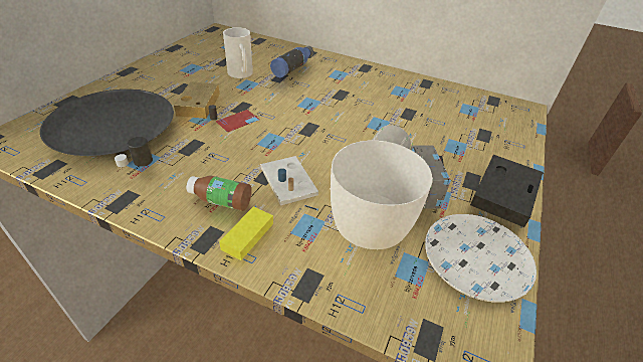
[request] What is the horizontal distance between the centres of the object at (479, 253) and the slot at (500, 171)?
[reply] approx. 215 millimeters
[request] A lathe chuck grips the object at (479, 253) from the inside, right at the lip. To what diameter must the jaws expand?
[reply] approx. 168 millimeters
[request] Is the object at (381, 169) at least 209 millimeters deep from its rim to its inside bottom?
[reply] no
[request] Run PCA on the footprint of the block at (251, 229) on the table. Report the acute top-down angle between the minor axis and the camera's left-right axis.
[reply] approx. 26°
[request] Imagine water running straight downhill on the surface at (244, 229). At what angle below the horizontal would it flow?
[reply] approx. 0°
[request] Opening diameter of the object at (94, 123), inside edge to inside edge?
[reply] approx. 255 millimeters
